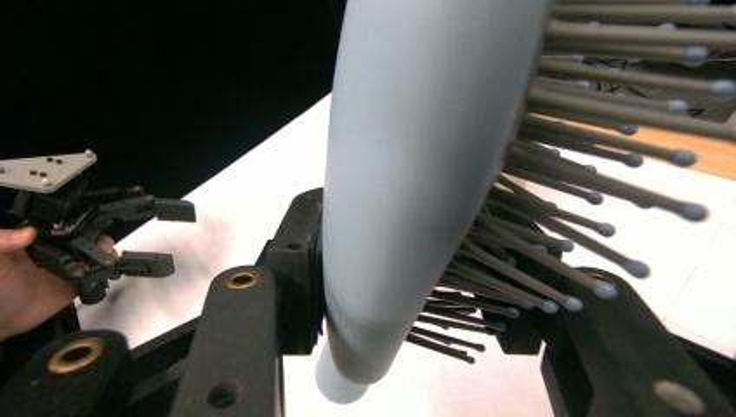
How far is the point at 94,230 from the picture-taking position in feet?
1.150

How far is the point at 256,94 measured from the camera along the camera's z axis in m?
1.197

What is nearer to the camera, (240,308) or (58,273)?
(240,308)

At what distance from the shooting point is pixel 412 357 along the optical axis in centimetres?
28.3

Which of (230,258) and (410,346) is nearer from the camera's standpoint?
(410,346)

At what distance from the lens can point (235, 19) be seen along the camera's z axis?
108.3cm

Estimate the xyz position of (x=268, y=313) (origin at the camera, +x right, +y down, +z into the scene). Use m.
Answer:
(-0.017, 0.018, 0.064)

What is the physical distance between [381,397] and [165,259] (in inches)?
8.25

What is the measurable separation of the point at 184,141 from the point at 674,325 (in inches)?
45.68

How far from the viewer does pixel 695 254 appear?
0.905ft

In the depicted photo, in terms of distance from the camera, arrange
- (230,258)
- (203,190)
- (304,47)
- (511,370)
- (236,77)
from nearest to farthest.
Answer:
(511,370) < (230,258) < (203,190) < (236,77) < (304,47)

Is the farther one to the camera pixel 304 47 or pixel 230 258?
pixel 304 47

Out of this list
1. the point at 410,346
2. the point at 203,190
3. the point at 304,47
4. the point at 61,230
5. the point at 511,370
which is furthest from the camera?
the point at 304,47

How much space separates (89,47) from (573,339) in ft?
3.753

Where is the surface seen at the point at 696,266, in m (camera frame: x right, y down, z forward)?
(0.237, 0.042, 0.270)

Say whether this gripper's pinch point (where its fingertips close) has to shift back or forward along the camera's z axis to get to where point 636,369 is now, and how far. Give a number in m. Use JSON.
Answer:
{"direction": "back", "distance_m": 0.059}

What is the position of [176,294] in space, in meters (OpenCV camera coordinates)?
(-0.204, 0.092, 0.400)

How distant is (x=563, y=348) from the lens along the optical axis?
0.067 meters

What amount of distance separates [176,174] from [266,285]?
1186mm

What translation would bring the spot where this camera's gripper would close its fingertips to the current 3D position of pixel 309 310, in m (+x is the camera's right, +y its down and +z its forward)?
(-0.021, 0.015, -0.033)

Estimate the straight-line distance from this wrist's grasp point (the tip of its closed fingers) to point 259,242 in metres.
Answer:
0.336

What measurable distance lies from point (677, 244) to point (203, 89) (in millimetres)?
1131

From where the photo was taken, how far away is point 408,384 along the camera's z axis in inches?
10.60

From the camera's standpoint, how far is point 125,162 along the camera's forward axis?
101.5cm

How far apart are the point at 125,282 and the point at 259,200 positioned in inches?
7.04

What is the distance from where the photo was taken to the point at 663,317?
25.3 centimetres

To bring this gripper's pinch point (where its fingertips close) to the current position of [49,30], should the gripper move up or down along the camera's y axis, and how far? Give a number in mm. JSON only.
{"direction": "up", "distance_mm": 397}
